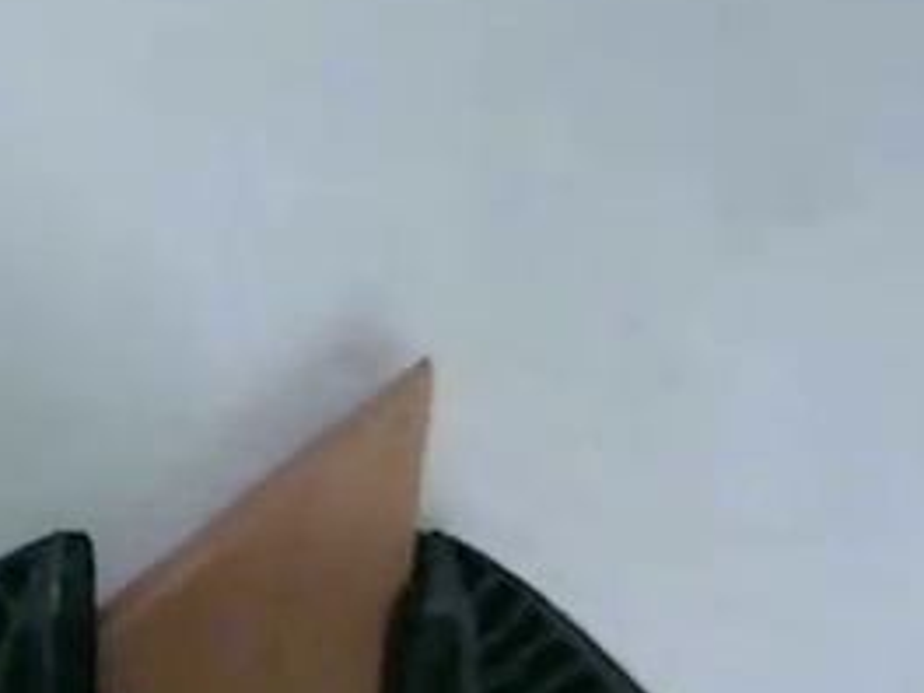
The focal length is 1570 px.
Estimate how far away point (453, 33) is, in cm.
11.2
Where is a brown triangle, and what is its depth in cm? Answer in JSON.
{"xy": [246, 638], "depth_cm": 11.8}
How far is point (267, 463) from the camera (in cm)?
12.1
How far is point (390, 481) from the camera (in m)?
0.12
